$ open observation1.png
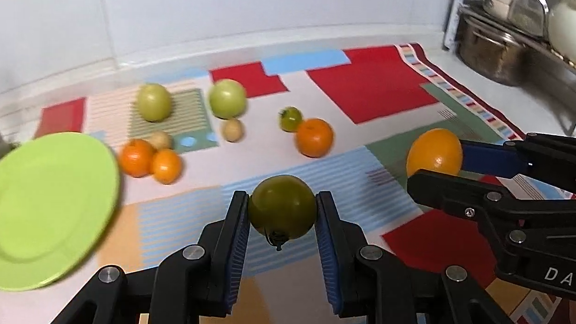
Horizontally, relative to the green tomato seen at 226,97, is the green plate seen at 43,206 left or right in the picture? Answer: Left
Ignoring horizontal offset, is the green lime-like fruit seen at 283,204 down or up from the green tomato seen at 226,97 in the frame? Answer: Down
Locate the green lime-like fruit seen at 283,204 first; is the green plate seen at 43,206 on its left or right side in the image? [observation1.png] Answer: Left
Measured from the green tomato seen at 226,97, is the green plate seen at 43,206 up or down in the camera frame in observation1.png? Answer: Down
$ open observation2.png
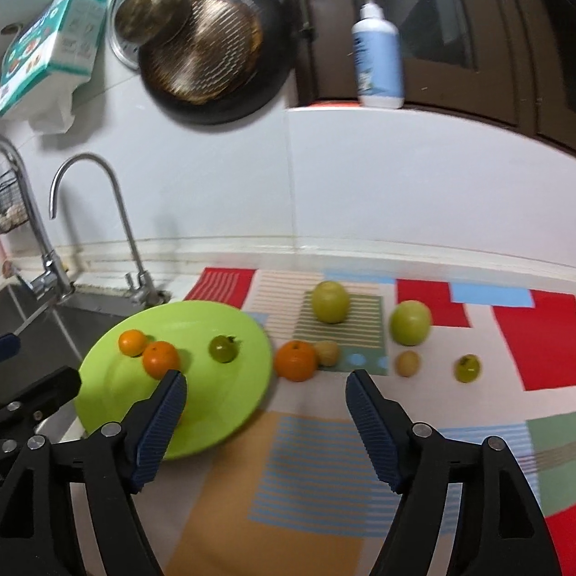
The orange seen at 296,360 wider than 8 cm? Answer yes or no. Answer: No
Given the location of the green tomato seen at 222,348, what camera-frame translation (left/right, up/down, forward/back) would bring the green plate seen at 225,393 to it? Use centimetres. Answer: Left 0.6 cm, up 3.8 cm, forward 2.9 cm
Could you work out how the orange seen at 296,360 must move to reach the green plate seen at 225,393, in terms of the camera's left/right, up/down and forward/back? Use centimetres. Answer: Left 6.6 cm, down 3.3 cm, forward 0.1 cm
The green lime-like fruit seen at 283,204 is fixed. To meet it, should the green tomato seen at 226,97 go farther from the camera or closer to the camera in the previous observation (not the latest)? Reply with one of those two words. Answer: Closer
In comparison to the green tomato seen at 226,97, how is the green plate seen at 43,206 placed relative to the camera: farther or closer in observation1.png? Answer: Closer
